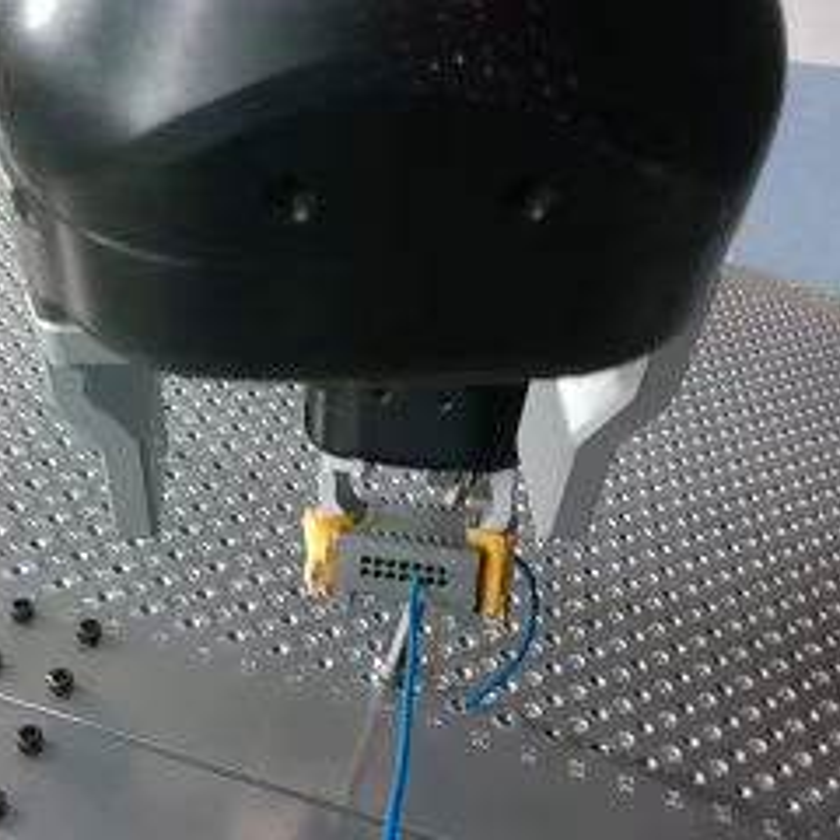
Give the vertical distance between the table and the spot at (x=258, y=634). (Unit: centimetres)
approx. 0.0 cm
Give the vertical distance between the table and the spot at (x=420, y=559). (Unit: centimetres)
approx. 8.5 cm
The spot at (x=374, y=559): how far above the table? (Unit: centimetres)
approx. 8.1 cm
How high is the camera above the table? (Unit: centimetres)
approx. 32.4 cm
